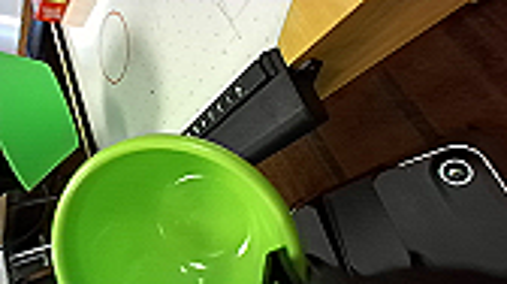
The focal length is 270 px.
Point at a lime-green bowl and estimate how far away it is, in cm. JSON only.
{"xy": [170, 216], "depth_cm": 15.6}
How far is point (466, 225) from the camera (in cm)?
55.1
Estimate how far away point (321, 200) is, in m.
0.832
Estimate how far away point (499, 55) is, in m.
0.714
